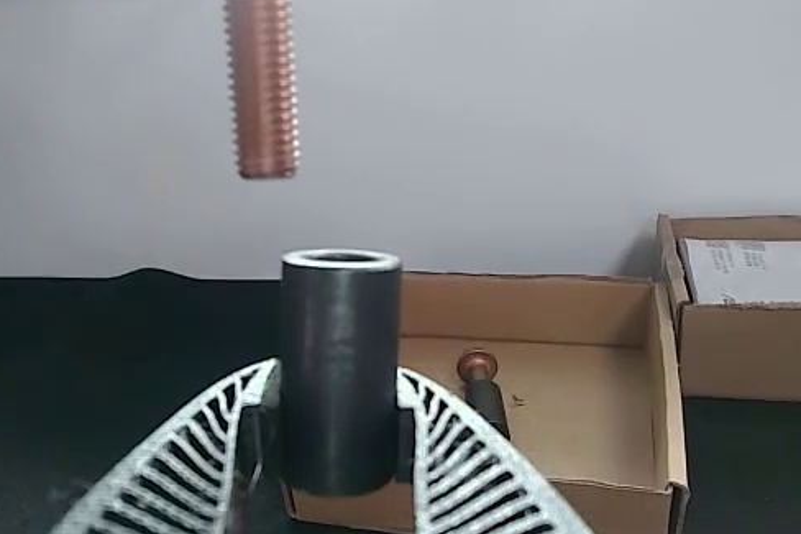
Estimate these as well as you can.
Q: What does the black sleeve measure lengthwise?
A: That's around 3.9 cm.
Q: Judging by the image, how wide do you think the black sleeve is?
A: Somewhere near 1.9 cm.
Q: Can you tell how far the black sleeve is from the camera?
A: About 11.4 cm from the camera.
